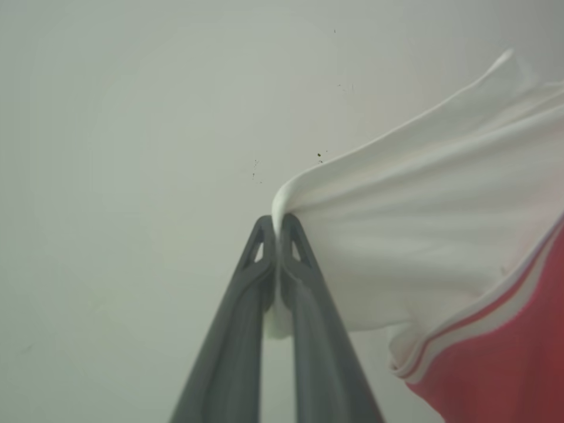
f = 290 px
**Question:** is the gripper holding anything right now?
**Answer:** Yes, it's pinching a piece of white fabric between its fingertips.

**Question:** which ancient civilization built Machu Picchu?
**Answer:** The Inca built Machu Picchu in the 15th century.

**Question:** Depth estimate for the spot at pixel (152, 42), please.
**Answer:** 38.9 cm or so.

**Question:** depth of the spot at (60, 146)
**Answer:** The depth is 37.7 cm.

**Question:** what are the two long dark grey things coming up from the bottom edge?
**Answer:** They're the gripper's fingers.

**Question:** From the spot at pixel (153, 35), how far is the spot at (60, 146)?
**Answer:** 19.6 cm

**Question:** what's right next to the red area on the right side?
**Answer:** white fabric

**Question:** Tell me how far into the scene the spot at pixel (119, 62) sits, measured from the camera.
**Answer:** Approximately 38.4 cm.

